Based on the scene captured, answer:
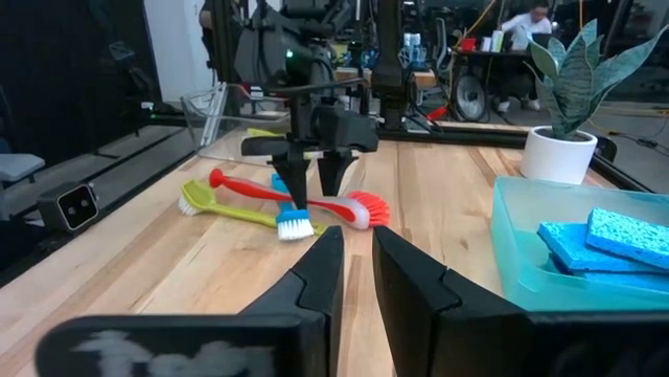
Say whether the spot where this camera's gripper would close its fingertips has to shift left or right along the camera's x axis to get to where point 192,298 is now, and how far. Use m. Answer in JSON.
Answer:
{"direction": "left", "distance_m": 0.138}

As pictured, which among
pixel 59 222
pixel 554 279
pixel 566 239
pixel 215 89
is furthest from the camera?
pixel 215 89

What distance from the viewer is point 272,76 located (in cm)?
34.1

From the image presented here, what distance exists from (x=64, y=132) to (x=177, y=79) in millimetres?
1245

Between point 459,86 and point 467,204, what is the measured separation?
3560mm

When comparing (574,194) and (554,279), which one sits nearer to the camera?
(554,279)

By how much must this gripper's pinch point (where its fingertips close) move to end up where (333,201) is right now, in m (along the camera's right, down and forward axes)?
(-0.009, -0.001, 0.321)

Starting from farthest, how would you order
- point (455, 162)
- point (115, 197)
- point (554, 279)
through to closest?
point (455, 162), point (115, 197), point (554, 279)

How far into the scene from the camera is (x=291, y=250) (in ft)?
1.244

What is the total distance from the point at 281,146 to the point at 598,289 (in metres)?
0.307

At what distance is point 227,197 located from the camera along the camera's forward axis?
48.8 centimetres

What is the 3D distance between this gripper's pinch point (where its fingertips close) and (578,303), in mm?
241

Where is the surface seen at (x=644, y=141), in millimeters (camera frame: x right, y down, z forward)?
(3336, -488, 3604)

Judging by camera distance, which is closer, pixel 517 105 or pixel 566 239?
pixel 566 239

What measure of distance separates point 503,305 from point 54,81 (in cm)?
340.0

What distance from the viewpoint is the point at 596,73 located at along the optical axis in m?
0.488

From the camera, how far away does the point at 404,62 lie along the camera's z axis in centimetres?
65.7

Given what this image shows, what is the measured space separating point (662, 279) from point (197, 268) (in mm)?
436

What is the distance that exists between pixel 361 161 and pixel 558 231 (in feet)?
1.147

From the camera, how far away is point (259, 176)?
557 mm

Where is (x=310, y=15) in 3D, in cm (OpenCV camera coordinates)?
(-2.5, -19.3, 38.1)

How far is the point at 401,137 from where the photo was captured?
0.735m

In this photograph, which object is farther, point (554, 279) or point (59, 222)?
point (59, 222)

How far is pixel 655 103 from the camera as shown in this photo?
15.460ft

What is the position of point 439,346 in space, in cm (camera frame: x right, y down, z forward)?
(1.8, 2.7, 5.8)

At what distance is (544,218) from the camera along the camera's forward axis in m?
0.411

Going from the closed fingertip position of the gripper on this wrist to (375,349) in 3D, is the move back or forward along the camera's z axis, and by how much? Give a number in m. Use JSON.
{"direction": "forward", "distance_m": 0.158}
